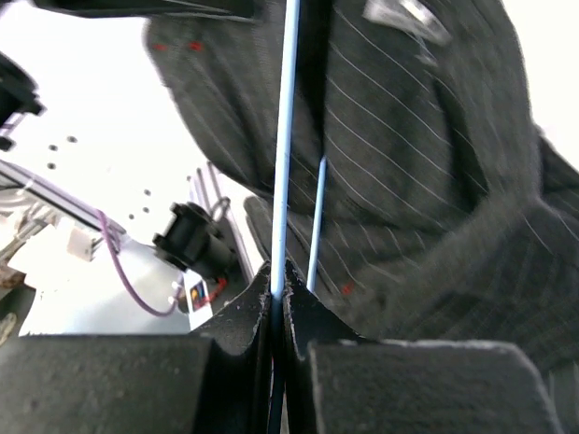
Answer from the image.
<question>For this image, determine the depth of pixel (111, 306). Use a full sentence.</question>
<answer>The estimated depth of pixel (111, 306) from the camera is 718 millimetres.</answer>
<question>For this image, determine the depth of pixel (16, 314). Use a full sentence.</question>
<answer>The estimated depth of pixel (16, 314) from the camera is 2564 millimetres.</answer>
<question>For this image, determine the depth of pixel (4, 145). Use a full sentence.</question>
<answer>The estimated depth of pixel (4, 145) from the camera is 349 millimetres.</answer>
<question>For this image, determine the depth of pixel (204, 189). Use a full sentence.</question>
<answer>The estimated depth of pixel (204, 189) from the camera is 756 millimetres.</answer>
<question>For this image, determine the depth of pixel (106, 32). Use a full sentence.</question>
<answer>The estimated depth of pixel (106, 32) from the camera is 597 millimetres.</answer>
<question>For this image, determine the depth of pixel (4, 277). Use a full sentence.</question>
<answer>The estimated depth of pixel (4, 277) from the camera is 1360 millimetres.</answer>
